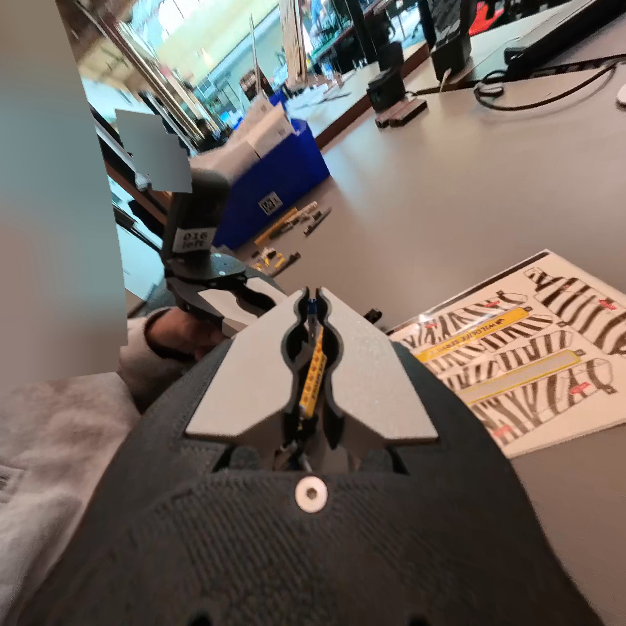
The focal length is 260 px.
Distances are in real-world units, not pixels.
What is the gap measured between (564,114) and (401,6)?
2.998m

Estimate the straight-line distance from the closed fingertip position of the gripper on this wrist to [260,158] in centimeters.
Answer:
43.7

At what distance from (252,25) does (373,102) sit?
1.926 m

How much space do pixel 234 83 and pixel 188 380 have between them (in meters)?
6.613

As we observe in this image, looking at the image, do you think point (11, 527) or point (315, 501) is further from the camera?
point (11, 527)

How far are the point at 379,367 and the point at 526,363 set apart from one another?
0.117 meters

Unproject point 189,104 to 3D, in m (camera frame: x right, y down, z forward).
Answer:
(-2.324, -3.944, 4.960)

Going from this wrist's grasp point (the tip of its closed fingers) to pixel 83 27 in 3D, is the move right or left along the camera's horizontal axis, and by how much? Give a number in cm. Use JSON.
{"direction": "left", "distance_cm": 363.9}

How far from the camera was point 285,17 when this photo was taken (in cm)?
100.6

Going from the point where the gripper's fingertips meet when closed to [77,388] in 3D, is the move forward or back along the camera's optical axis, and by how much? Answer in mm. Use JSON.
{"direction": "forward", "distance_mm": 112}

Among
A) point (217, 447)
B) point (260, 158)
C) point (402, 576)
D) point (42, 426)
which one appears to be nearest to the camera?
point (402, 576)

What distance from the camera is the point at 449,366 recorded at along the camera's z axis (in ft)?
0.555

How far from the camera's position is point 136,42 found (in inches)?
182.78

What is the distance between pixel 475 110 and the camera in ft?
1.162

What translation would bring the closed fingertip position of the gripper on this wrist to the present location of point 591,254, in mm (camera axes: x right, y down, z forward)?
(171, -22, 9)

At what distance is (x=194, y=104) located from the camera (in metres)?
4.971

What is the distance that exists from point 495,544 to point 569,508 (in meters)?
0.106

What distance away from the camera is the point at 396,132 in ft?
1.534

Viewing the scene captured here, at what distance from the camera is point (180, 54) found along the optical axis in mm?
4734

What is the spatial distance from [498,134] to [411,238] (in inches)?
6.41

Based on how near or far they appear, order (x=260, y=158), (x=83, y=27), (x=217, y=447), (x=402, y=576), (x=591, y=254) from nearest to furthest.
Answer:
(x=402, y=576) < (x=217, y=447) < (x=591, y=254) < (x=260, y=158) < (x=83, y=27)

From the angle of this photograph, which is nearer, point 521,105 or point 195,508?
point 195,508

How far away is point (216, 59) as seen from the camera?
4828mm

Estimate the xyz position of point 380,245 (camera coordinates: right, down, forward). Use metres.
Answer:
(0.075, -0.074, 0.290)

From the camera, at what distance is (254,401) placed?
72 millimetres

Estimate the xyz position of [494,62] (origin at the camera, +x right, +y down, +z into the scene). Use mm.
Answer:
(285, -393, 412)

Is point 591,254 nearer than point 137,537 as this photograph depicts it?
No
